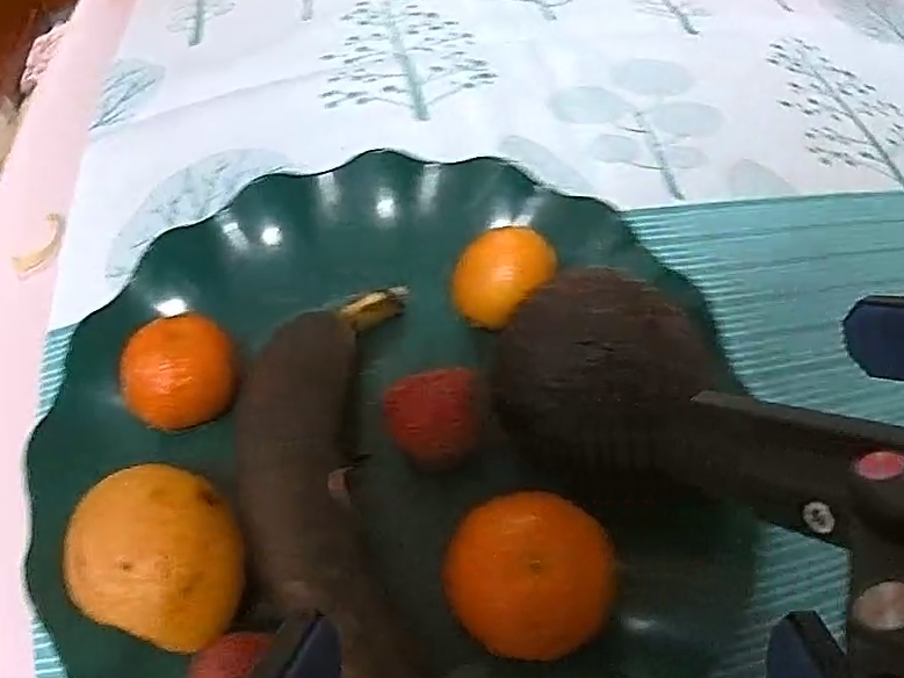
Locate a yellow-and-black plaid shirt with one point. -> No yellow-and-black plaid shirt in view, so I can't say.
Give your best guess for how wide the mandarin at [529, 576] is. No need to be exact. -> 5 cm.
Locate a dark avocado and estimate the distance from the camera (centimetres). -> [591, 379], 19 cm
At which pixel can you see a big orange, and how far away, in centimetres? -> [156, 541], 16 cm
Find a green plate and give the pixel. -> [364, 199]
